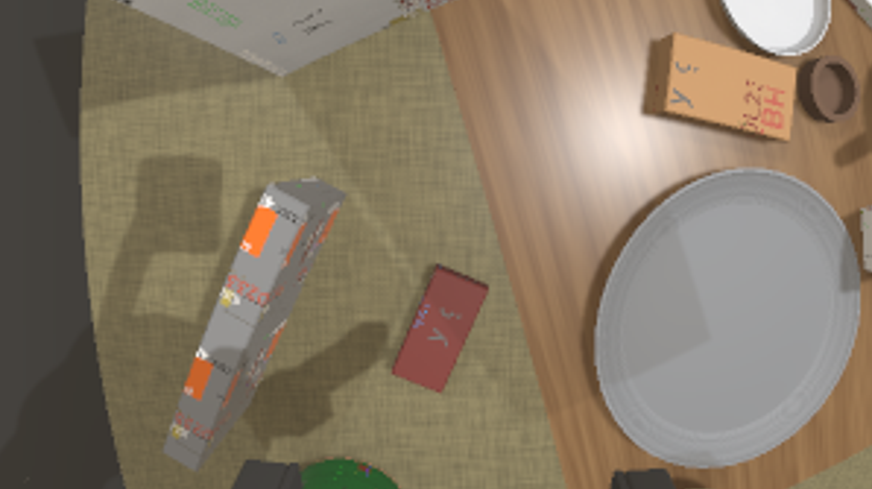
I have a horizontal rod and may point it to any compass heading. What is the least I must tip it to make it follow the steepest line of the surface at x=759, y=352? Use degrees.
0

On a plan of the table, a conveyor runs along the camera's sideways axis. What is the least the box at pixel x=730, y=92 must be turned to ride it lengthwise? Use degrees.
8

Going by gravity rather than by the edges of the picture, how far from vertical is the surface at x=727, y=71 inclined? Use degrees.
90

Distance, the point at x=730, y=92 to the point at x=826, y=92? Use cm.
7.3

